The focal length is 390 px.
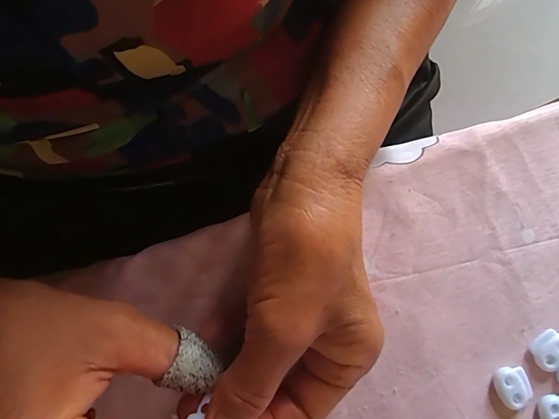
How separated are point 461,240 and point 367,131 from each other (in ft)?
0.355

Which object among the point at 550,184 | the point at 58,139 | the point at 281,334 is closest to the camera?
the point at 281,334

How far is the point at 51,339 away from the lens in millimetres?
150

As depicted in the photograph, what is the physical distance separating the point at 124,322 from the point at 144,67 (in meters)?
0.108

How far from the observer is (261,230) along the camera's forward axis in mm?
161

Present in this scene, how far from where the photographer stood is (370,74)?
0.178 metres

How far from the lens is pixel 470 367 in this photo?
0.218m

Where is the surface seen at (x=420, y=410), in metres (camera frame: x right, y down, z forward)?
(0.079, 0.113, 0.217)

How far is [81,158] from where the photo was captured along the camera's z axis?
0.734 ft

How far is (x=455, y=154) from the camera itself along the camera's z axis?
9.36 inches

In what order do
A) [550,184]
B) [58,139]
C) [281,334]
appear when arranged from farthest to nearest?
[550,184] → [58,139] → [281,334]

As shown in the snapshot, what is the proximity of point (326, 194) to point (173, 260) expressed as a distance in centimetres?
12.1

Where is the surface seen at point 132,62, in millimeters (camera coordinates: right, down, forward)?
(-60, -60, 161)

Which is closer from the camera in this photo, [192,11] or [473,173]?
[192,11]

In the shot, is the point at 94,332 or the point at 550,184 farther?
the point at 550,184

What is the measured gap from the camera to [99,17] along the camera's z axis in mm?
137

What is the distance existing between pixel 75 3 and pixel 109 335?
12.4cm

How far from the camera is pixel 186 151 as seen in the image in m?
0.236

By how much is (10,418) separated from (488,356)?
22.5cm

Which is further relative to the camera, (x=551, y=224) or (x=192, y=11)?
(x=551, y=224)

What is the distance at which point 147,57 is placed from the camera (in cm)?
16.2

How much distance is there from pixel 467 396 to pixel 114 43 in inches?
9.73

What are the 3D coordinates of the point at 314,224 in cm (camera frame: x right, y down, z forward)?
(1.4, 0.6, 14.9)
